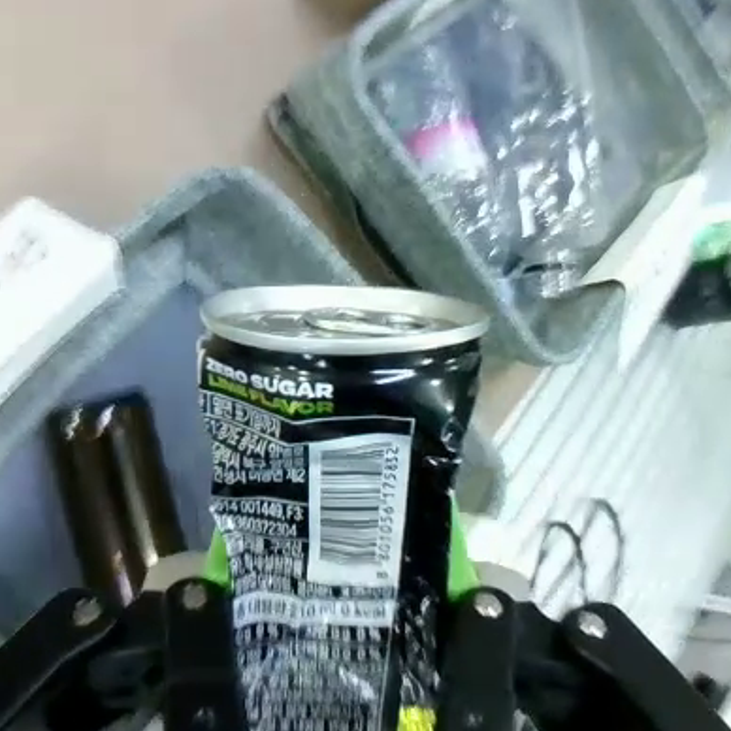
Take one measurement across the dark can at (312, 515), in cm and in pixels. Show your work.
Actual size ≈ 3.9 cm
Opposite edges: (214, 509), (449, 524)
Size in pixels = sqrt((449 - 214)^2 + (524 - 509)^2) = 235 px
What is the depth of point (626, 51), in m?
0.453
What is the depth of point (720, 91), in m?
0.465
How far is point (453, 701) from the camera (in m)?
0.084
